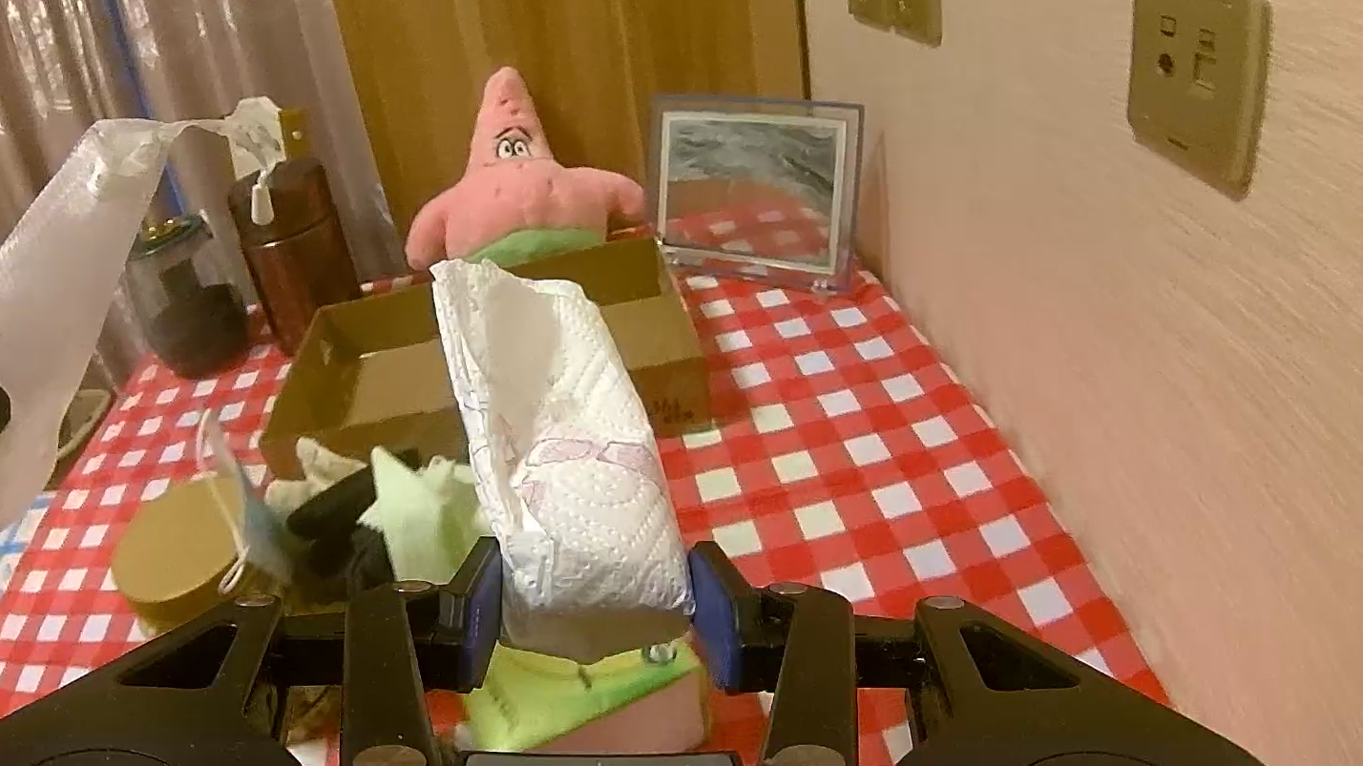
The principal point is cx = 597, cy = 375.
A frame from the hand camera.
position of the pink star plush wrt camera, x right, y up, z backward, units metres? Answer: (-0.083, 0.185, -0.652)
